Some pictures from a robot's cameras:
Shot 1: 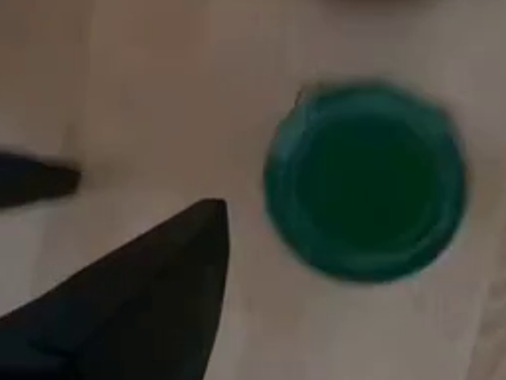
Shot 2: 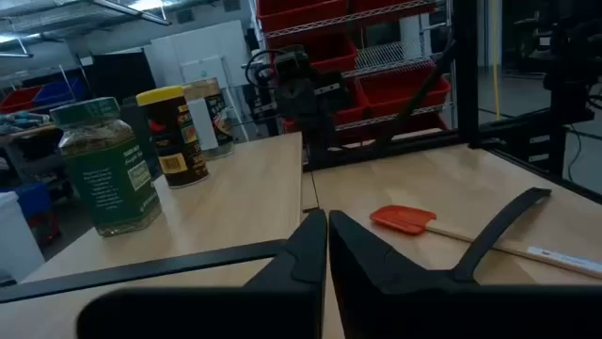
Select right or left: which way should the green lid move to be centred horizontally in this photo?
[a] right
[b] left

a

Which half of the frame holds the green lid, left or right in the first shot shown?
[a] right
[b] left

a

